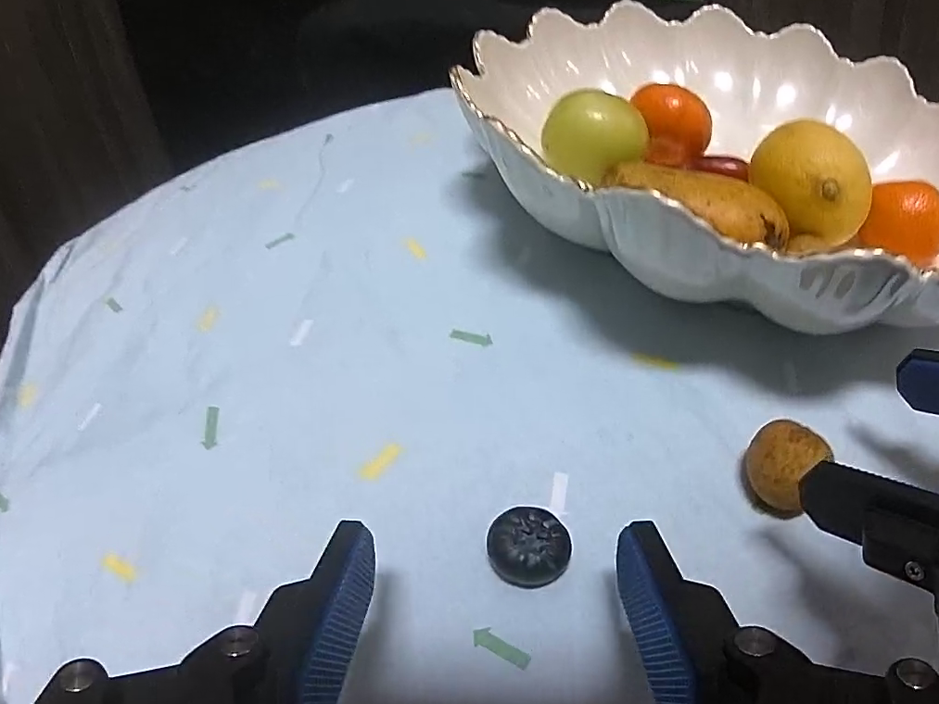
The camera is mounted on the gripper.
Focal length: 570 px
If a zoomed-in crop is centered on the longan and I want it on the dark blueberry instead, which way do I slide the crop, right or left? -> left
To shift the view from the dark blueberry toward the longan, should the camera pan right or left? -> right
